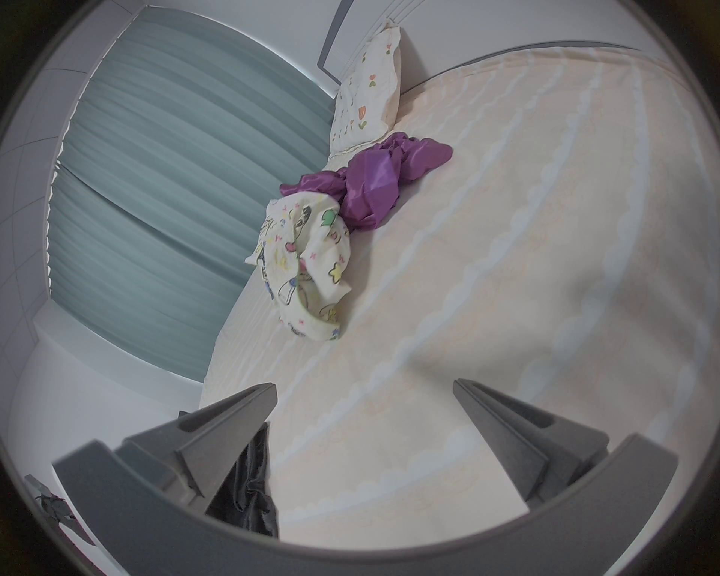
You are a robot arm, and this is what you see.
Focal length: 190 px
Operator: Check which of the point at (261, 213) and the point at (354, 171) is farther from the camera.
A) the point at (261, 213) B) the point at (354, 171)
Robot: A
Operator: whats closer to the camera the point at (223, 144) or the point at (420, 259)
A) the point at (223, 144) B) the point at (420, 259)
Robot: B
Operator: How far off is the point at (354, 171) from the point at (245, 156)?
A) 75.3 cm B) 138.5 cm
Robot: B
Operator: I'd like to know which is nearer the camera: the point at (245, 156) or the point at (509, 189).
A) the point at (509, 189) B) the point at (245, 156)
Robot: A
